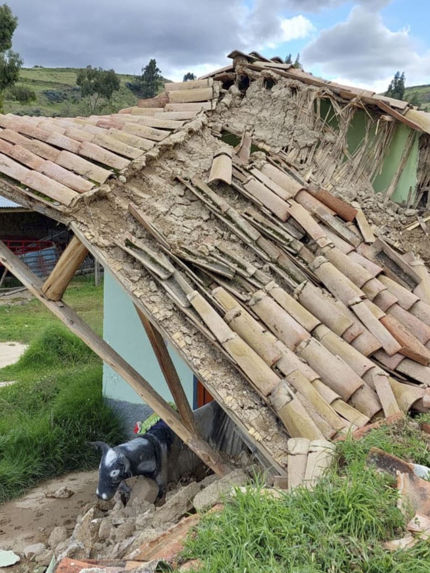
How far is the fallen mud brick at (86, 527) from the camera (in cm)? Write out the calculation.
Edges: (95, 507), (81, 543)
Actual size: about 31.6 cm
Size in the image = sqrt((95 - 81)^2 + (543 - 507)^2) = 39 px
Focal length: about 600 px
Distance from the camera = focal length * actual size / size in the image = 600 * 31.6 / 39 = 486.2 cm
